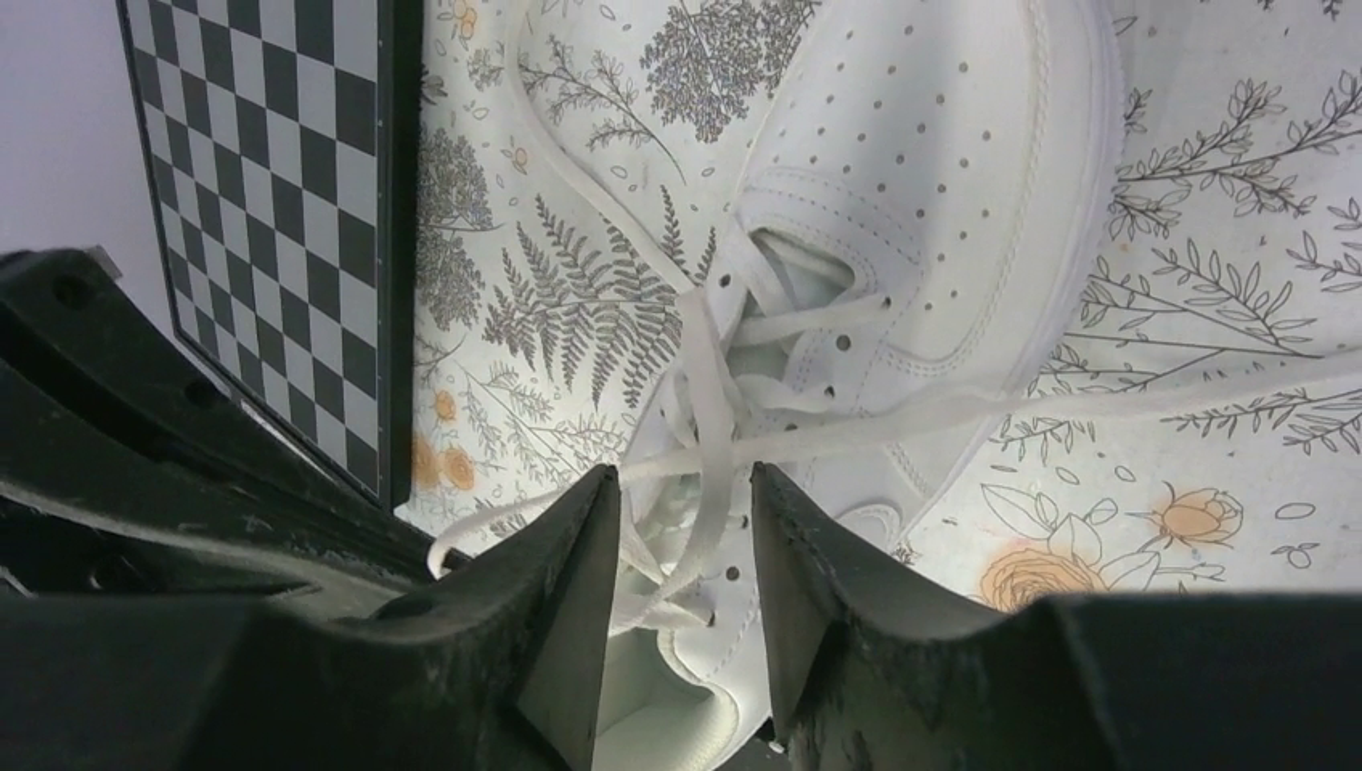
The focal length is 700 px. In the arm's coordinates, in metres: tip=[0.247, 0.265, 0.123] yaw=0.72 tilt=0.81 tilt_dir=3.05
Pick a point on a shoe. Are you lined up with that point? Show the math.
Shoe: pixel (882, 304)
Spot straight below the gripper: (745, 442)
Error right in the picture ~ 0.021 m
Error up in the picture ~ 0.032 m
Picture right, in the arm's axes = (cos(yaw), sin(yaw)) = (cos(0.72), sin(0.72)) = (0.752, 0.659)
Picture up, in the arm's axes = (-sin(yaw), cos(yaw)) = (-0.659, 0.752)
Move = error right * picture right + error up * picture up = 0.021 * (0.752, 0.659) + 0.032 * (-0.659, 0.752) = (-0.005, 0.038) m
New position = tip + move = (0.247, 0.265) + (-0.005, 0.038) = (0.242, 0.303) m
Length of the move = sqrt((-0.005)**2 + 0.038**2) = 0.038 m
Lined up (within 0.02 m)? 0.038 >= 0.02, so no
